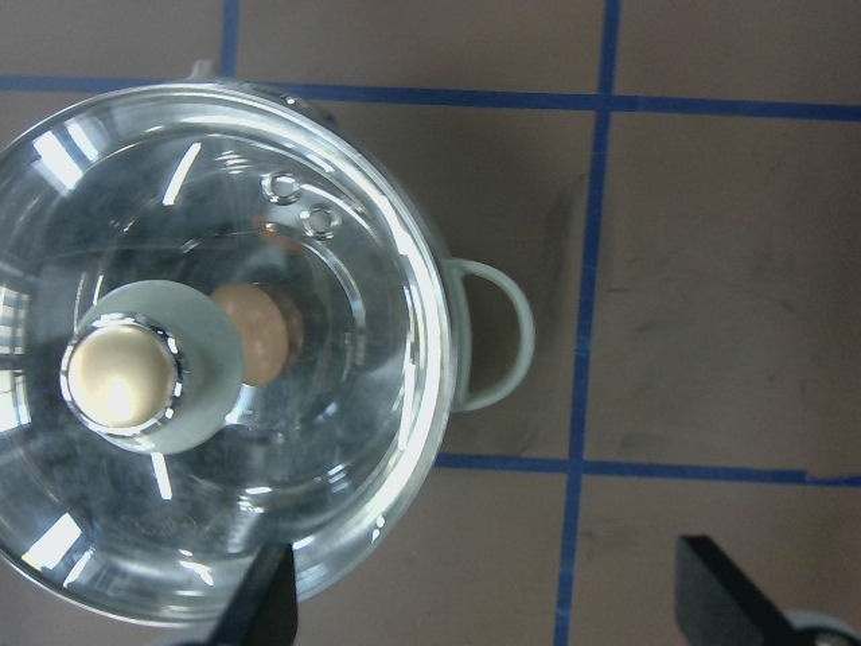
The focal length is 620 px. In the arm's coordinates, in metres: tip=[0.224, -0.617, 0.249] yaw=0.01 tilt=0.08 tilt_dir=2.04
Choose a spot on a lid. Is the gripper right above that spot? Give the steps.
Lid: pixel (229, 353)
Going straight down, the gripper lands at: (467, 405)
Offset right in the image ≈ -0.097 m
Offset up in the image ≈ 0.047 m
Image right, in the arm's axes = (cos(yaw), sin(yaw)) = (cos(0.01), sin(0.01)) = (1.000, 0.010)
Image up, in the arm's axes = (-sin(yaw), cos(yaw)) = (-0.010, 1.000)
Move = offset right × image right + offset up × image up = -0.097 × (1.000, 0.010) + 0.047 × (-0.010, 1.000) = (-0.097, 0.046) m
Target = tip + move = (0.224, -0.617) + (-0.097, 0.046) = (0.127, -0.571) m
Length of the move = √((-0.097)² + 0.046²) = 0.107 m
Lined up (within 0.02 m)? 0.107 ≥ 0.02, so no
